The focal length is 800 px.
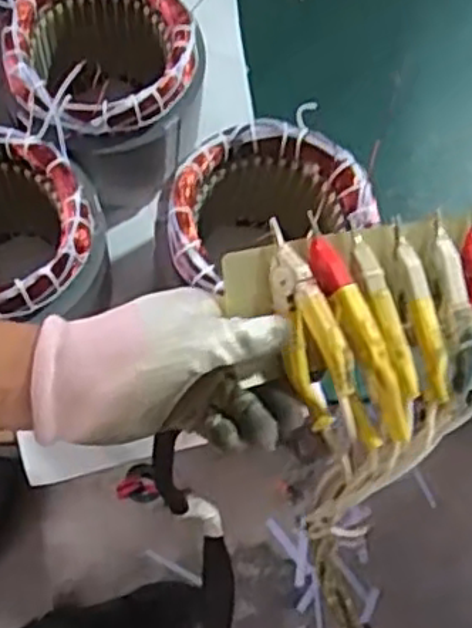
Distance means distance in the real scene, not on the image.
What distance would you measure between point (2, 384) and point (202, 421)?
4.75 inches

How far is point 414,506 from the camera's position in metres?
1.456

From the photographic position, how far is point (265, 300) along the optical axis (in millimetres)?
442

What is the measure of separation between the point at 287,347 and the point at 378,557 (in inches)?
42.52

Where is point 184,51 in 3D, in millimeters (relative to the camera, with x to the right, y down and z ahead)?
(-38, -191, 572)

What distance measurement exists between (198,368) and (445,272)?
0.528ft

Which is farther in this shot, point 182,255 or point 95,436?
point 182,255

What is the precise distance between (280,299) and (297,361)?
3.5 centimetres

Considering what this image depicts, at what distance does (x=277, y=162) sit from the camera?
58.5 centimetres

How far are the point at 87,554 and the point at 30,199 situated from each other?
88.6 cm

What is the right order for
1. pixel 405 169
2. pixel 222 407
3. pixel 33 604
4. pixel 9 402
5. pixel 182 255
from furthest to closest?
pixel 33 604, pixel 405 169, pixel 182 255, pixel 222 407, pixel 9 402

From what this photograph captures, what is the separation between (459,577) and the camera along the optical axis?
4.587 feet

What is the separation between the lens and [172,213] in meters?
0.534

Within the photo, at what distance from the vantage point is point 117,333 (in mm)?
401

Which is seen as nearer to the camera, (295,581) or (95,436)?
(95,436)

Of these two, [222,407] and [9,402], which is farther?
[222,407]

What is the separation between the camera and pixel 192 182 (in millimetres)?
557

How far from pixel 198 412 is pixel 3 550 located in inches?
39.98

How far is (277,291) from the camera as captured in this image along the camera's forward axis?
43.9 centimetres

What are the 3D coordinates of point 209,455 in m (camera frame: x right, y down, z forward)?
(-0.050, 0.253, 1.443)

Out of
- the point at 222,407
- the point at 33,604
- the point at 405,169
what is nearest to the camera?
the point at 222,407

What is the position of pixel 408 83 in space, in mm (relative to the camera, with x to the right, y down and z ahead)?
(162, -218, 760)

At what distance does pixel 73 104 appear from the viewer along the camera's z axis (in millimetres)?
544
